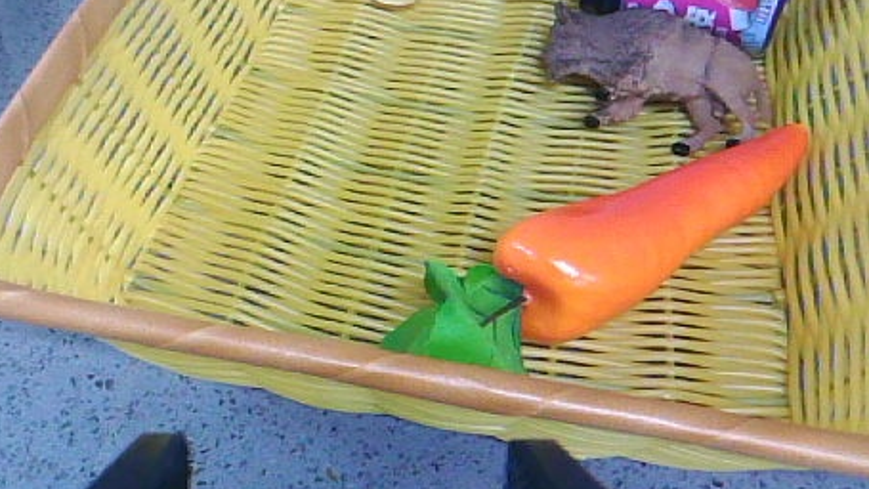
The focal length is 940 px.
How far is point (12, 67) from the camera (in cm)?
41.6
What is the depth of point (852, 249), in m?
0.296
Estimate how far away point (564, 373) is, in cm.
29.5
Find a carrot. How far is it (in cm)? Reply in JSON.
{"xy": [589, 258], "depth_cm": 28.7}
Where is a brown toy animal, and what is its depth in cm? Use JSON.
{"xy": [644, 54], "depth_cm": 36.2}
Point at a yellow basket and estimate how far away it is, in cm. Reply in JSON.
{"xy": [220, 184], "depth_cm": 35.5}
